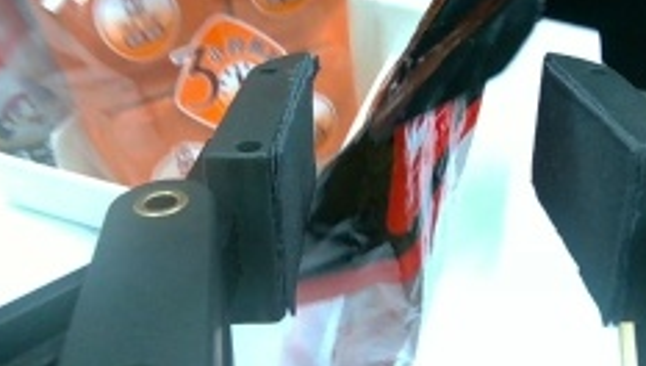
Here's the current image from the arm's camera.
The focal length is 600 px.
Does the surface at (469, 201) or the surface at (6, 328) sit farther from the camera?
the surface at (469, 201)
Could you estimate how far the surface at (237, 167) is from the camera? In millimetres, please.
81 mm
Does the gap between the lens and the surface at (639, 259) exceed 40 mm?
yep
